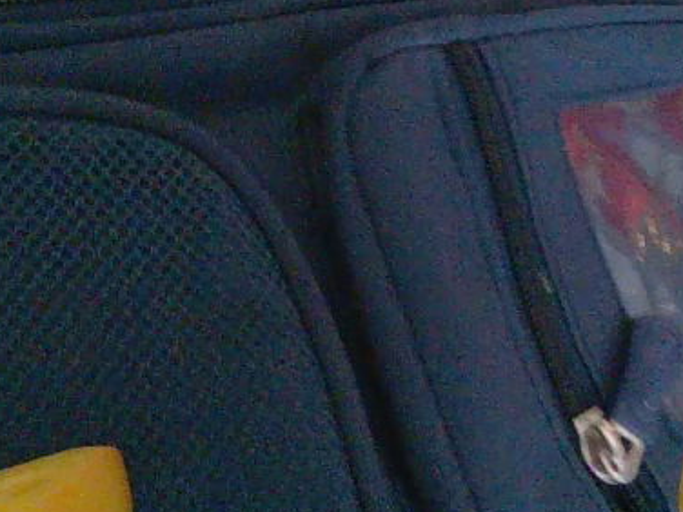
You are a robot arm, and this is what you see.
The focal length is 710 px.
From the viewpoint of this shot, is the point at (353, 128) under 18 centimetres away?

Yep.

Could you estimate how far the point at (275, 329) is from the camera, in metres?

0.118 metres, roughly.

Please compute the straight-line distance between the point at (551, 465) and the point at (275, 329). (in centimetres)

approx 5.8 centimetres

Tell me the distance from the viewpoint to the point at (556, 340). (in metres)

Maybe 0.140 metres.

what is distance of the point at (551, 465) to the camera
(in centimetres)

I'd estimate 13.2 centimetres.

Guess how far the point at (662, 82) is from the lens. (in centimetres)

17.2 centimetres.

